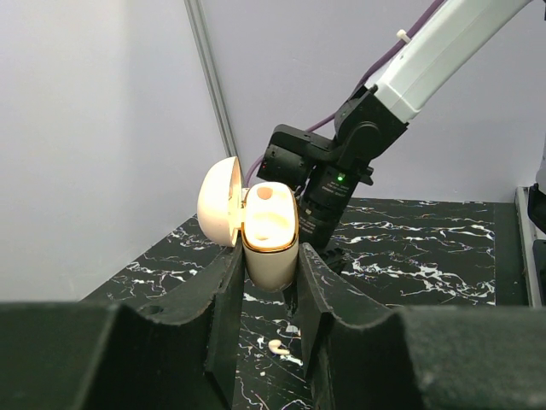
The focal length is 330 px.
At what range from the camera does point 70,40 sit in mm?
614

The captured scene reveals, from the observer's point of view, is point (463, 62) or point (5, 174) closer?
point (463, 62)

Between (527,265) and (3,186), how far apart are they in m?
0.845

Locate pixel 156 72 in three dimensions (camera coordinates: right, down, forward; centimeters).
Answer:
(-28.0, -32.3, 78.5)

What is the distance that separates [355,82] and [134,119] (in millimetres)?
510

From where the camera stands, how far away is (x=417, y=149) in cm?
76.7

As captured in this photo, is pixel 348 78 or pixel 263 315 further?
pixel 348 78

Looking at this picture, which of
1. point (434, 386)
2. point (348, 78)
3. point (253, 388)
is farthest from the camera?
point (348, 78)

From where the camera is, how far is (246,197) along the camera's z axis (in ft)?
0.470

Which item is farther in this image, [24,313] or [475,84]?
[475,84]

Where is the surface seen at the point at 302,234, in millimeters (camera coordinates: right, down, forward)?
(35, 32, 412)

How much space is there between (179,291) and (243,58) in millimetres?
882

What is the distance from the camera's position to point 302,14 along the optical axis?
29.45 inches

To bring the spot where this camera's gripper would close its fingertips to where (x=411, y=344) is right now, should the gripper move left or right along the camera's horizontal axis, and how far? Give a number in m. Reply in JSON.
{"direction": "right", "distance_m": 0.016}

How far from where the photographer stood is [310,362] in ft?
0.288

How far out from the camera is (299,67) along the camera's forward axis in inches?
31.81

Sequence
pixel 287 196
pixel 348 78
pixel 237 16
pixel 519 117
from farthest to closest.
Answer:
1. pixel 237 16
2. pixel 348 78
3. pixel 519 117
4. pixel 287 196

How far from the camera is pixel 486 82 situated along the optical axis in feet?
2.130

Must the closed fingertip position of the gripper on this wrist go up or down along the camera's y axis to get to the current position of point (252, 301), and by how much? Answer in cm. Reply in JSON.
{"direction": "down", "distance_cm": 13.9}

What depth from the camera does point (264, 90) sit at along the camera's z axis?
0.880 meters

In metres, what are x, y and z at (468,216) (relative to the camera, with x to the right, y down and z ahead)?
(0.384, 0.016, 0.652)

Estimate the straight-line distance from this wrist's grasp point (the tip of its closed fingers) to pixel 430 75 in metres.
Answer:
0.281

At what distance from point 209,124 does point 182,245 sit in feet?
1.217

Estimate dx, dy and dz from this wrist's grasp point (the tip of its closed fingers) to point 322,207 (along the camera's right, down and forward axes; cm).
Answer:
(5.9, -2.1, 25.0)

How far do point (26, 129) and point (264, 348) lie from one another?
0.540m

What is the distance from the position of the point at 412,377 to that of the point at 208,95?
0.989 m

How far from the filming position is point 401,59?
333 mm
